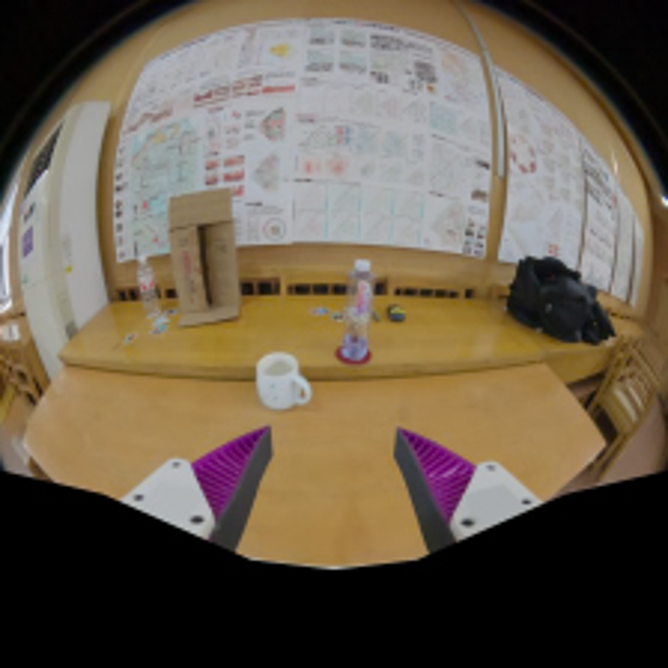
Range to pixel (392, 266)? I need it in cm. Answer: 101.5 centimeters.
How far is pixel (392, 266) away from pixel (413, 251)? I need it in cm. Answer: 10.8 centimeters.
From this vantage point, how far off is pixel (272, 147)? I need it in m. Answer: 0.737 meters.
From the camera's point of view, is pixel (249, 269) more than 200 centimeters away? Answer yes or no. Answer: No.
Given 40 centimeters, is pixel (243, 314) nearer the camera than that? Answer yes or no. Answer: No.
